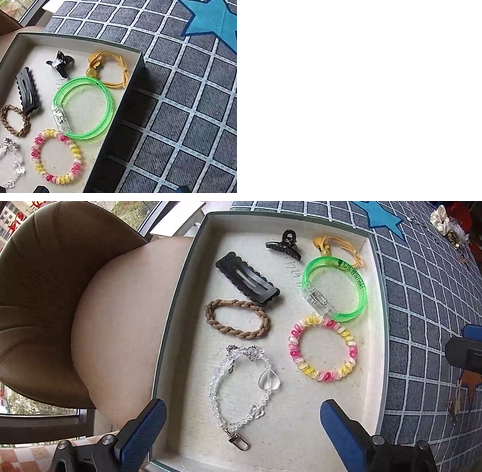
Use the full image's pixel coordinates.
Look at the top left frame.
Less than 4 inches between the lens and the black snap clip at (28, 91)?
no
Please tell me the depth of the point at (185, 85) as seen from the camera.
8.6 inches
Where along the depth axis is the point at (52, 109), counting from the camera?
8.7 inches
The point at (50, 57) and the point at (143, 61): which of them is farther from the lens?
the point at (50, 57)
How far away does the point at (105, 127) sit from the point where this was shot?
8.4 inches
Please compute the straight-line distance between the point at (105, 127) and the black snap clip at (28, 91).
5.1 inches
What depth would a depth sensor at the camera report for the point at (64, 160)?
8.4 inches
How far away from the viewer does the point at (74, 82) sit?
9.2 inches
